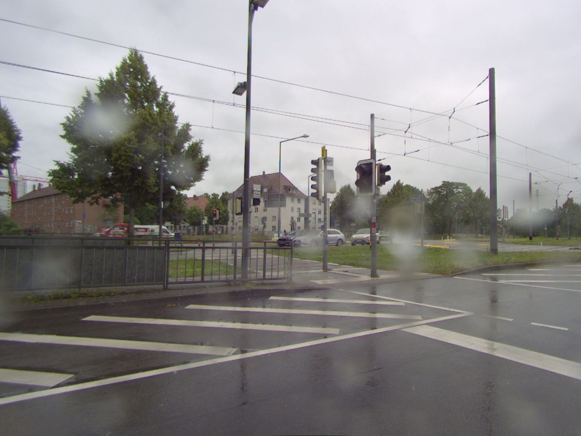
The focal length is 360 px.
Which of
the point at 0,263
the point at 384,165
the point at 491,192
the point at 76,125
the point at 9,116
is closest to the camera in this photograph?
the point at 0,263

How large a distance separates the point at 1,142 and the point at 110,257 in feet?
75.6

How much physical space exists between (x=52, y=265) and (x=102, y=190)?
2318cm

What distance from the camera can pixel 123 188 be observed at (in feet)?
91.1

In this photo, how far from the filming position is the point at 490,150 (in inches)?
638

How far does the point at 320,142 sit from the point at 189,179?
20.5 m

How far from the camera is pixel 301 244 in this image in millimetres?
22954

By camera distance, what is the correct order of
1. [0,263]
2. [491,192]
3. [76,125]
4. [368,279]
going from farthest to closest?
[76,125]
[491,192]
[368,279]
[0,263]

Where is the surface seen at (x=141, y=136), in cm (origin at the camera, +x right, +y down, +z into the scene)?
(-1080, -572, 2695)

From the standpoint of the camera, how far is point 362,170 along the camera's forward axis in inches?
387

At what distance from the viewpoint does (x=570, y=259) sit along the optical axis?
13.3 metres

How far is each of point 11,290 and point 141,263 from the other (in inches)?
78.9

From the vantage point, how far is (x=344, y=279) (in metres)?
9.07

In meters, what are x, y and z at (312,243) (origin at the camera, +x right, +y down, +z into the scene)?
(1.61, 1.77, 25.90)

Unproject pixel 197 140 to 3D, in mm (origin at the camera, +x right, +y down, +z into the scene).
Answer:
(-7847, -6335, 31230)

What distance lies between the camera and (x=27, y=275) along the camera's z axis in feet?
20.7

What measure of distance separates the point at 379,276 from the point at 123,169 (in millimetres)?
22637

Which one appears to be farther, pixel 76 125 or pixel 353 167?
pixel 76 125

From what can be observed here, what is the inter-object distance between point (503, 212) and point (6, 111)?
4179 centimetres

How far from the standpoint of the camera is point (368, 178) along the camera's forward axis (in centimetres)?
960

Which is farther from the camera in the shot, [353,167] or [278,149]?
[278,149]

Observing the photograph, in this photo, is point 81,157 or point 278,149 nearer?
point 81,157

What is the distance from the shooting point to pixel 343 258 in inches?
584
